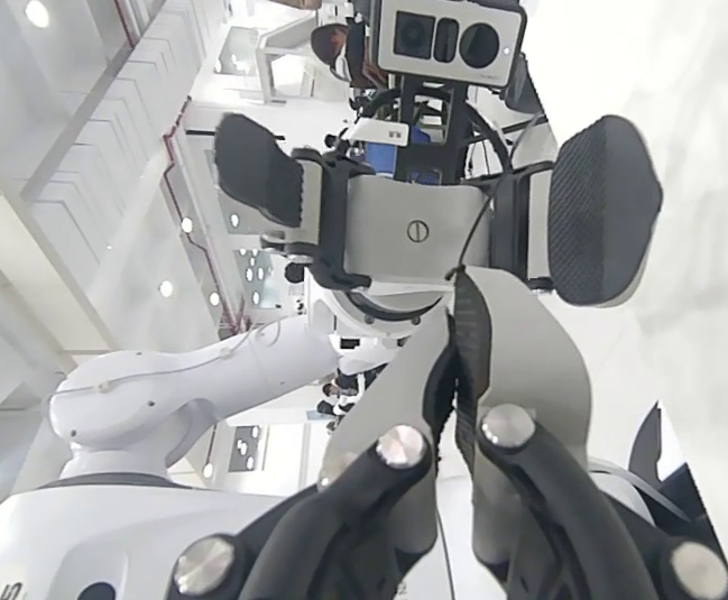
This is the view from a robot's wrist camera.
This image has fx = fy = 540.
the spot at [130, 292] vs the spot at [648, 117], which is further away the spot at [130, 292]
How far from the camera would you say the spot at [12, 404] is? 4.85 m
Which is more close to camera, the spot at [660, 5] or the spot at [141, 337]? the spot at [660, 5]
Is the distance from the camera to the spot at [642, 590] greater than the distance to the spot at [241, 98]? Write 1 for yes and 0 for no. 0
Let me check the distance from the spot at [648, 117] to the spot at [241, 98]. 6.00 m
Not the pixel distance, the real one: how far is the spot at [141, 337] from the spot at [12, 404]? 1.14 m
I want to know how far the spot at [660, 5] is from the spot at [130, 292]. 5.68 m
